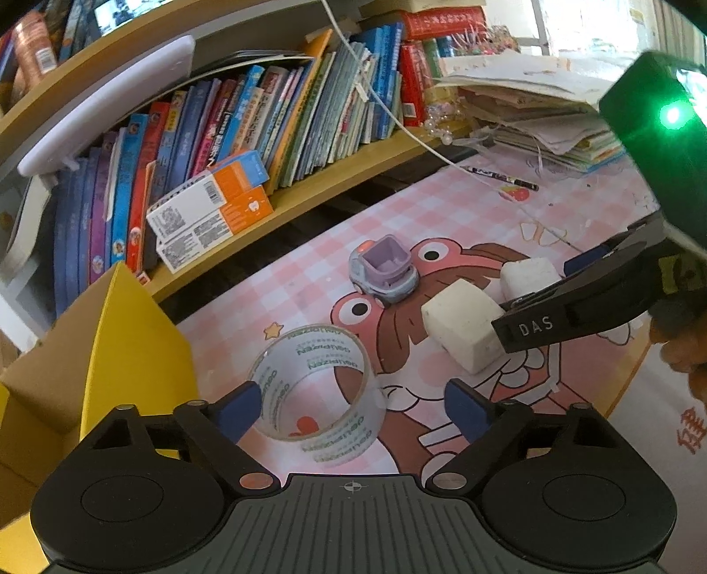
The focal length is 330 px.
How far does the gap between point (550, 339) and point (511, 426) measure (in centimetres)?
6.7

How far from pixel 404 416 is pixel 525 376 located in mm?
83

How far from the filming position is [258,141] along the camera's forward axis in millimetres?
377

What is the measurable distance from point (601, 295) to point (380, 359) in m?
0.16

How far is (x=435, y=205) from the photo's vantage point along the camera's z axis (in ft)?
1.19

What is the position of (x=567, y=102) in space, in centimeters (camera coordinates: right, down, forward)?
(26.5, -25.2, 28.8)

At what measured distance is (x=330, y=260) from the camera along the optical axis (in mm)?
342

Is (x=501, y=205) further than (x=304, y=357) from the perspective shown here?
Yes

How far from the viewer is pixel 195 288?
0.42 metres

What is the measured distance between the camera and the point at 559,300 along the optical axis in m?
0.11

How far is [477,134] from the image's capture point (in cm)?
42.9

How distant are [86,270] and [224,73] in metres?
0.31

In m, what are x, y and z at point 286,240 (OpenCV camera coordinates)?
(-0.095, -0.090, 0.450)

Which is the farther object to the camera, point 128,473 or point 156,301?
point 156,301

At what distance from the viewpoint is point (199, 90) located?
0.30 metres

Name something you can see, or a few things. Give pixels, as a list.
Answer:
- clear tape roll [316,384]

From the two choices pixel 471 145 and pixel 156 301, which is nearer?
pixel 156 301

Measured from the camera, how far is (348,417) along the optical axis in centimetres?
16.3
